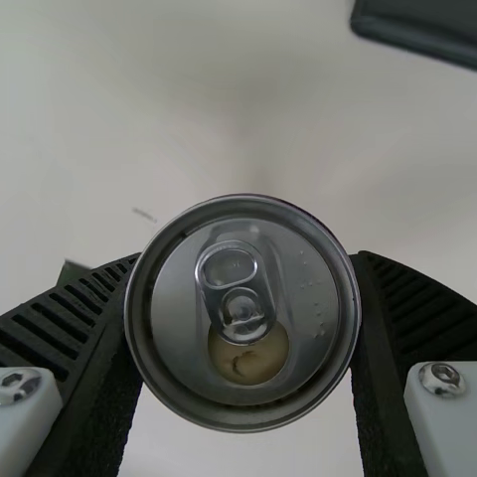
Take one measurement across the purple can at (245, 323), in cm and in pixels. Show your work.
Actual size: about 5.4 cm
Opposite edges: (210, 200), (275, 428)
Size in the image = sqrt((275 - 210)^2 + (428 - 200)^2) = 237 px
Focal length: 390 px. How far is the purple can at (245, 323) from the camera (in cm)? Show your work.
Distance from the camera = focal length * actual size / size in the image = 390 * 5.4 / 237 = 8.9 cm
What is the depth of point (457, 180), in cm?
30.7
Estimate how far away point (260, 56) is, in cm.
32.4
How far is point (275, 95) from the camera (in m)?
0.320
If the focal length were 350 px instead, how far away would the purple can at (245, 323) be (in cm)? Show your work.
Distance from the camera = focal length * actual size / size in the image = 350 * 5.4 / 237 = 8.0 cm
